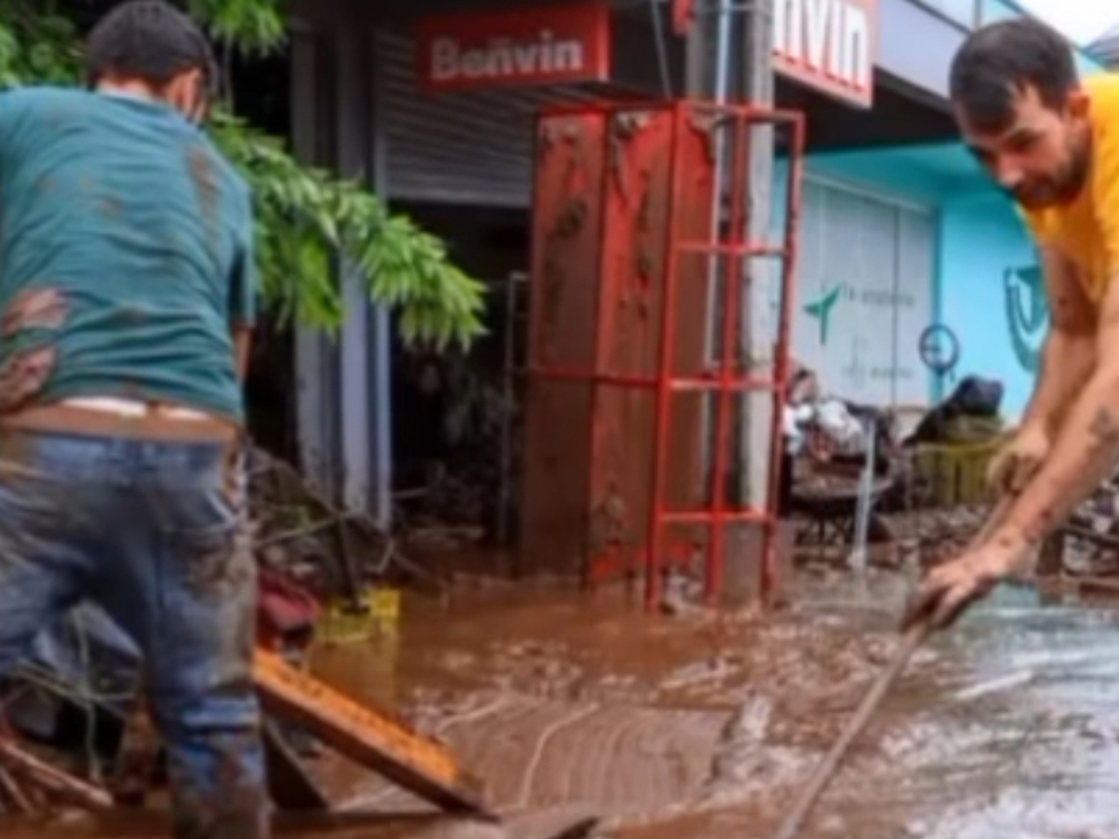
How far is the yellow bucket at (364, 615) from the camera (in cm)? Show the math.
Opposite edges: (320, 621), (401, 608)
Actual size ≈ 29.8 cm
Size in pixels = √((401 − 320)² + (621 − 608)²) = 82 px
Focal length ≈ 2080 px
Depth = focal length × actual size / size in pixels = 2080 × 29.8 / 82 = 755.9 cm
